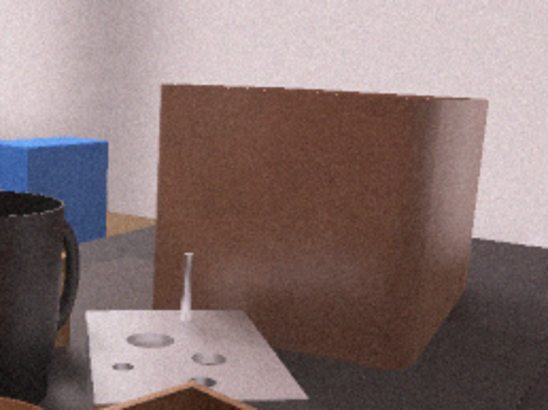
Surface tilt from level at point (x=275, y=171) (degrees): 90 deg
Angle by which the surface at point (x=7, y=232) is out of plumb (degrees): 1 deg
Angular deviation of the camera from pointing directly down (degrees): 81 deg
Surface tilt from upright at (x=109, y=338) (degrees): 90 deg
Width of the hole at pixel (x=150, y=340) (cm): 3 centimeters
